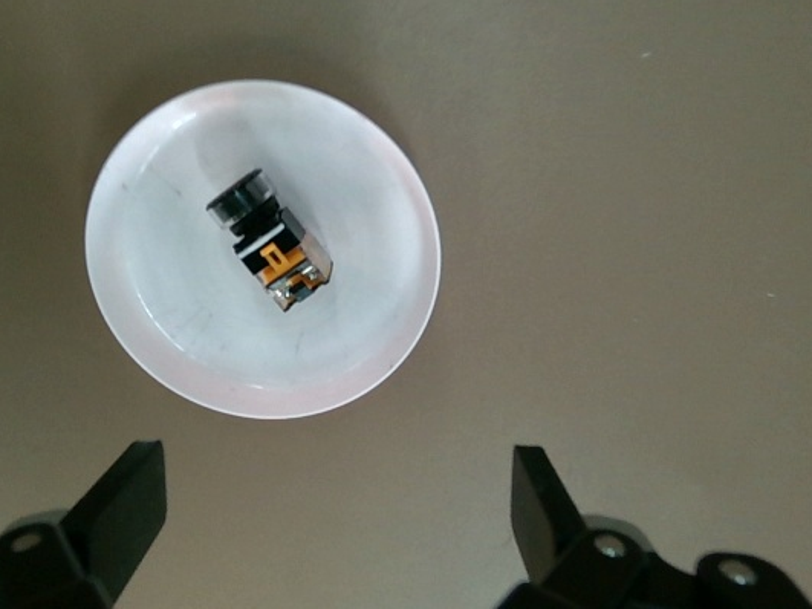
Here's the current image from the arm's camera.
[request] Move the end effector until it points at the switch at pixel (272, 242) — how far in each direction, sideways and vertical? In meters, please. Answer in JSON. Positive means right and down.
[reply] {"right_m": -0.041, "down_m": -0.046}
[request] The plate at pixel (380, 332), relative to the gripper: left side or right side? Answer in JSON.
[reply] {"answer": "right"}
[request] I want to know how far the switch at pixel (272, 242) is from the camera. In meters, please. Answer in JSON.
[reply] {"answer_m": 0.288}
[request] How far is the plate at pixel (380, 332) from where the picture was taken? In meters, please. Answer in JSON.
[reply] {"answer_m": 0.333}
